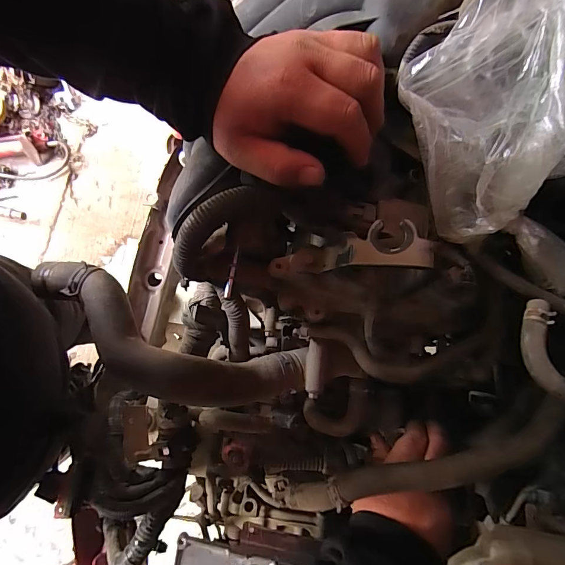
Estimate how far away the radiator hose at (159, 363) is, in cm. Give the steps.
Endpoints: (31, 280), (302, 389)
Physical size ≈ 29.5 cm
Apparent size = √((302 − 31)² + (389 − 280)²) = 292 px
Focal length ≈ 370 px
Depth = focal length × physical size / apparent size = 370 × 29.5 / 292 = 37.4 cm
